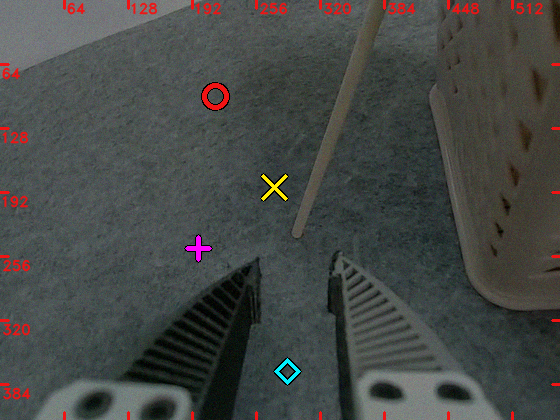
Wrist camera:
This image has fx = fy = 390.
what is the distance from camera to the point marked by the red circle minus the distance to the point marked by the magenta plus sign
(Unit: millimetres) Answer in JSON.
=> {"answer_mm": 69}
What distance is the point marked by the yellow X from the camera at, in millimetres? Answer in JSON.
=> {"answer_mm": 227}
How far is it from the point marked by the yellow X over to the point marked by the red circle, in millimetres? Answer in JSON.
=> {"answer_mm": 104}
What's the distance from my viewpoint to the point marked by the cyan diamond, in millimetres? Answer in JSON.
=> {"answer_mm": 170}
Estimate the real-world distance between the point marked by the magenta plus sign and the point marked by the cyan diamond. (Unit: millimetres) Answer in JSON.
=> {"answer_mm": 85}
